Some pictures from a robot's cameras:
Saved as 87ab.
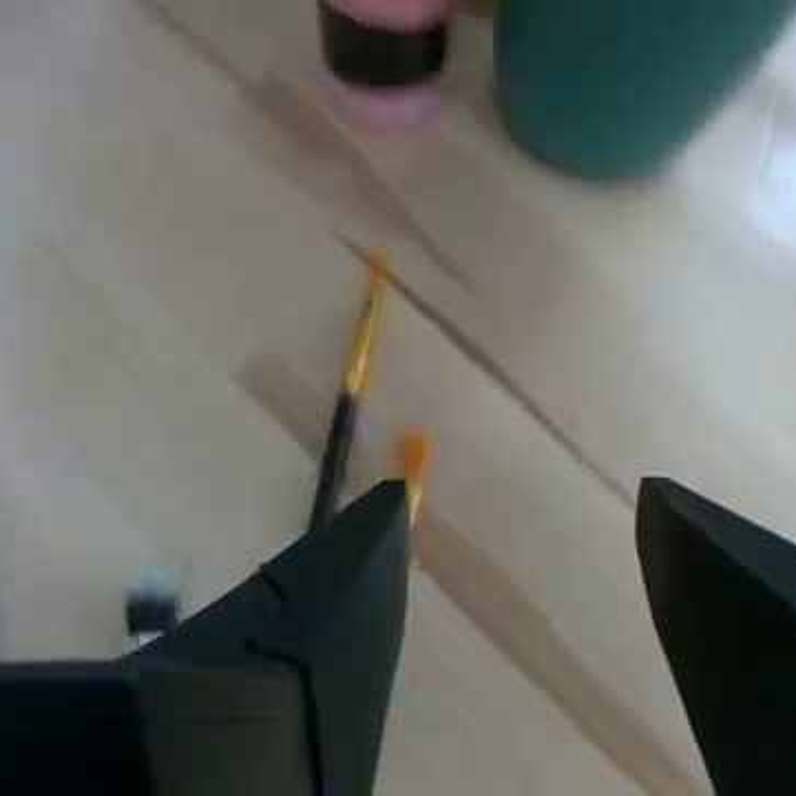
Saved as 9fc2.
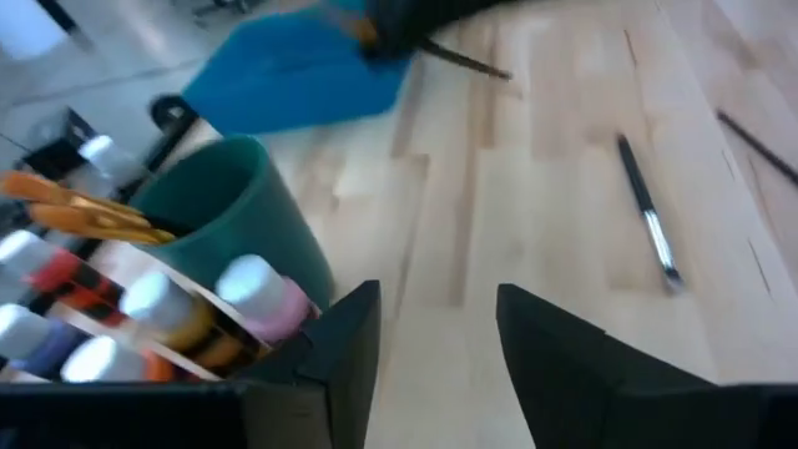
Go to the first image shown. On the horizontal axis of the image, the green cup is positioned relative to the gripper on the right.
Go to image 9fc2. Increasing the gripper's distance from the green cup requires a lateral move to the right.
